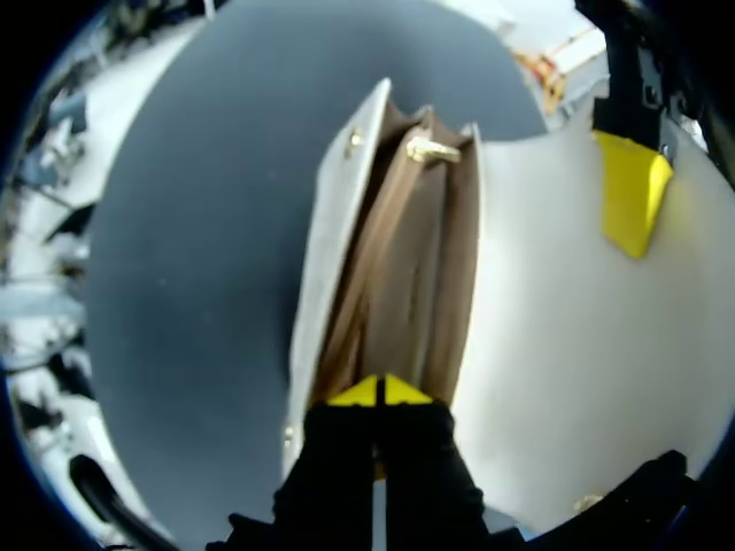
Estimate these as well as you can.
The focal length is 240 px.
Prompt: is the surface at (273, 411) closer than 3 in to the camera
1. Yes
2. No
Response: 2.

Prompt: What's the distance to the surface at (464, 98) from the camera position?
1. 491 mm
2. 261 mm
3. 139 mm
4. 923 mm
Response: 2.

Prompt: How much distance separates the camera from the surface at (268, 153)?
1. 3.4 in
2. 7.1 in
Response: 2.

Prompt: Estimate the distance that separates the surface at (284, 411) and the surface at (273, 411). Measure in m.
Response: 0.009 m

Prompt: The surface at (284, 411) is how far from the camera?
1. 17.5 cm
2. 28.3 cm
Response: 1.

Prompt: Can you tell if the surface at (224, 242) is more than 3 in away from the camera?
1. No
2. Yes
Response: 2.

